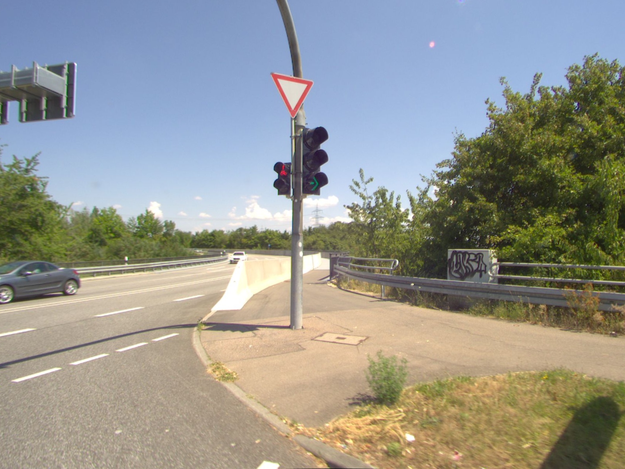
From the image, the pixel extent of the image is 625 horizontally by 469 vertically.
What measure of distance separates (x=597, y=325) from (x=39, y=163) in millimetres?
32669

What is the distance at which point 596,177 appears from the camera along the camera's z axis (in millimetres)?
7860

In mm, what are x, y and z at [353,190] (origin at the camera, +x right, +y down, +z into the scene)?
(1854, -1892, 17210)

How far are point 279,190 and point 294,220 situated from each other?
0.58 m

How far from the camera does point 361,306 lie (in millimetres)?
9019

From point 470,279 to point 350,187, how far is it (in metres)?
9.25

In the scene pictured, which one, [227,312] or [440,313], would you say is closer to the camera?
[440,313]

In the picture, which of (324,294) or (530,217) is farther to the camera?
(324,294)

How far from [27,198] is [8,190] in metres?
1.17

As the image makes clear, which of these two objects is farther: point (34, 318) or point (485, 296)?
point (34, 318)

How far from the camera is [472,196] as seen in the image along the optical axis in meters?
10.7

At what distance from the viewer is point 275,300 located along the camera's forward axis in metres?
11.0

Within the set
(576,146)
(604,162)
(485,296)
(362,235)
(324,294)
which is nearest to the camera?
(485,296)

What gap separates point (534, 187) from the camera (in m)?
9.11

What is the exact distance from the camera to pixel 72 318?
897cm

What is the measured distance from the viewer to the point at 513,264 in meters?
8.94

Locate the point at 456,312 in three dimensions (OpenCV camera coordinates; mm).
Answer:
(3120, 1633, 8121)

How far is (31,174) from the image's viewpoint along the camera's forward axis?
91.6ft

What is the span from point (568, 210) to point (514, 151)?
231 centimetres

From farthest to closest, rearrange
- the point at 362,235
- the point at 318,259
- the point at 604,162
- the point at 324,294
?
the point at 318,259 → the point at 362,235 → the point at 324,294 → the point at 604,162

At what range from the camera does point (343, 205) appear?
16828mm

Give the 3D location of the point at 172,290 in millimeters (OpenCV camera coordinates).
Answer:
(-5696, 2194, 15930)

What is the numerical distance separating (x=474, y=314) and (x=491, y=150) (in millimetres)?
4879
